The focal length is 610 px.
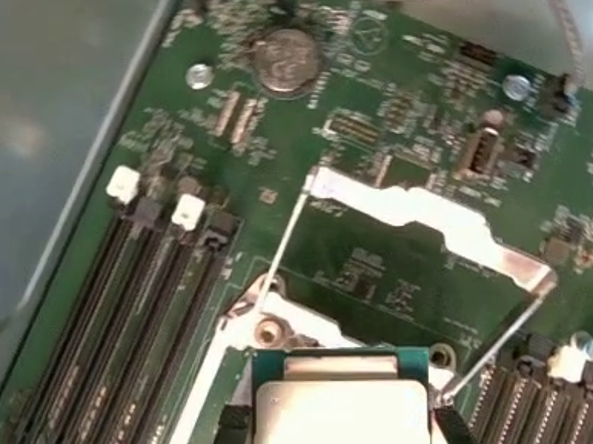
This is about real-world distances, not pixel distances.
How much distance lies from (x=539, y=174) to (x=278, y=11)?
9.8 centimetres

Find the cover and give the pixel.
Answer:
(429, 214)

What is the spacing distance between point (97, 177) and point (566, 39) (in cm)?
16.4

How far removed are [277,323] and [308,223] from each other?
3.1 centimetres

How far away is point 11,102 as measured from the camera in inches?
5.13

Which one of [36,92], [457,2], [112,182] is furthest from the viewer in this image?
[457,2]

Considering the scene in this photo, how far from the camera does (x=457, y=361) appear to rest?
186 mm

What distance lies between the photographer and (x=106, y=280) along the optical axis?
0.186 metres

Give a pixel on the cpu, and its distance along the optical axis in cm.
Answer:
(337, 441), 14.8 cm

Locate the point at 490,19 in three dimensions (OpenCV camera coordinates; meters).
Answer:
(0.067, -0.070, 0.202)

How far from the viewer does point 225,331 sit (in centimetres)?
18.5

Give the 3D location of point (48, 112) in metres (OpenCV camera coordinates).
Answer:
(-0.061, -0.027, 0.148)

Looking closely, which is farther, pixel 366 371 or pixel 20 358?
pixel 20 358

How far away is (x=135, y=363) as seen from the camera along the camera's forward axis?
0.182 metres

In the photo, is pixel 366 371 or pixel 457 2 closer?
pixel 366 371

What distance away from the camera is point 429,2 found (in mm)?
202

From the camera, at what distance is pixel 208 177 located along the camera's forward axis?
0.623ft

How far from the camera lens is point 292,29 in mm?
185

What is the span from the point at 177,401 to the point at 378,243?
77 millimetres
